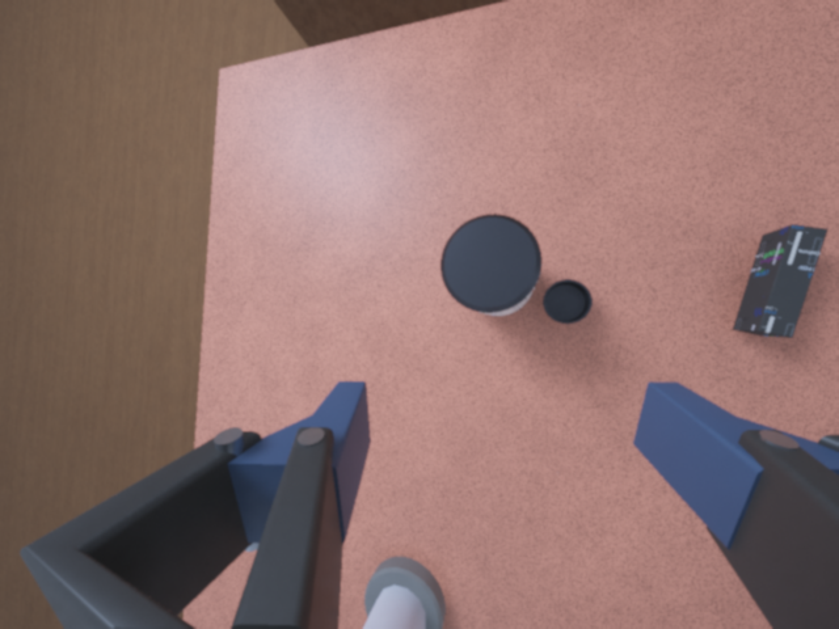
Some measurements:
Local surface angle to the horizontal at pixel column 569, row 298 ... 0°
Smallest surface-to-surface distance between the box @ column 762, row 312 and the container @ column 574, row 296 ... 11.5 cm
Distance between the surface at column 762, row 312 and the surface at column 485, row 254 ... 22.3 cm
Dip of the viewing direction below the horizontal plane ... 72°
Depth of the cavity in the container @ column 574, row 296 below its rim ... 1.6 cm
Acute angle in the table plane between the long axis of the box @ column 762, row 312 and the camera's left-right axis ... 75°
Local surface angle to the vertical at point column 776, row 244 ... 0°
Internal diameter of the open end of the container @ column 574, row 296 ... 3.8 cm
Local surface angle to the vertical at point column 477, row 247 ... 90°
